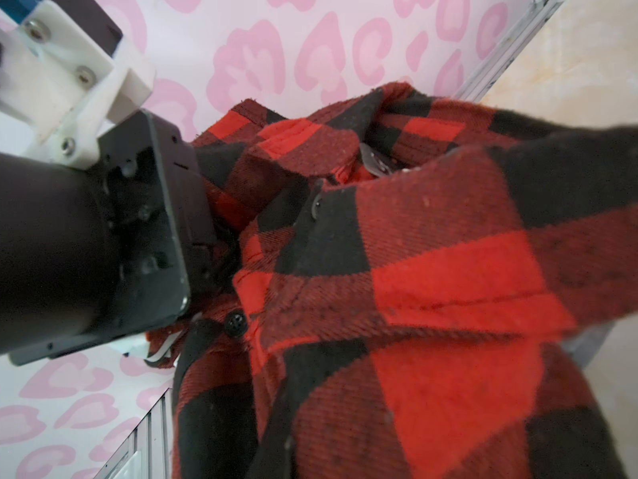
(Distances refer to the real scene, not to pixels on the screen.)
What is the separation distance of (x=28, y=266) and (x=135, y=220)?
0.089ft

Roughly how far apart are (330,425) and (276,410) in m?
0.02

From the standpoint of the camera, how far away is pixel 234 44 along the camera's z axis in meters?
0.24

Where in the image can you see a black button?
(234, 324)

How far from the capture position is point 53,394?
28.6 cm

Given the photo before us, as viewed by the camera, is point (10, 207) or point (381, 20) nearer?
point (10, 207)

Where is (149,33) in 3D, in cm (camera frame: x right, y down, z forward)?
(-13.6, -15.4, 20.7)

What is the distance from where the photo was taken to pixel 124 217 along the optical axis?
0.09 m

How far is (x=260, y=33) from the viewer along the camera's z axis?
0.805 ft

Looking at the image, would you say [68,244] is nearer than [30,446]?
Yes

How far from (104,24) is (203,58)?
136mm

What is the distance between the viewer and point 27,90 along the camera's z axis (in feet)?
0.30

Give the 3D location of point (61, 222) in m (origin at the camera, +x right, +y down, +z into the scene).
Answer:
(-0.070, -0.004, 0.069)

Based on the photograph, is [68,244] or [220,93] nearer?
[68,244]

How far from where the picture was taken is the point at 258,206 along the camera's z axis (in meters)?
0.12

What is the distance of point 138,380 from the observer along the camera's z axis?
1.102 ft

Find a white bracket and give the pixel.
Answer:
(61, 94)

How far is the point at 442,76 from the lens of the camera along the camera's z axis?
0.37m

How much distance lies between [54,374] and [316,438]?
1.231 ft
